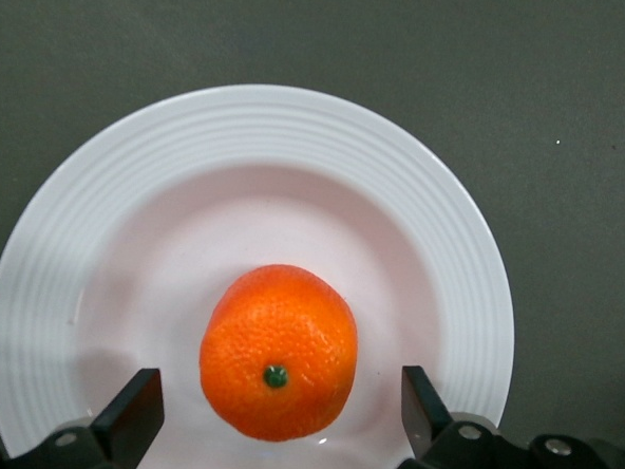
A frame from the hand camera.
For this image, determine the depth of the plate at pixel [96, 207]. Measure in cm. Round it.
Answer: 17 cm.
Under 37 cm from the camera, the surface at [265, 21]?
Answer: Yes.
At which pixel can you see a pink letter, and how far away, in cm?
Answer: I don't see the pink letter anywhere in the frame.
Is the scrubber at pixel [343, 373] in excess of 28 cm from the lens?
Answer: I can't answer that: there isn't a scrubber in the photo.
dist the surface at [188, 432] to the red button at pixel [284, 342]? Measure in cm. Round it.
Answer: This photo doesn't show any red button.
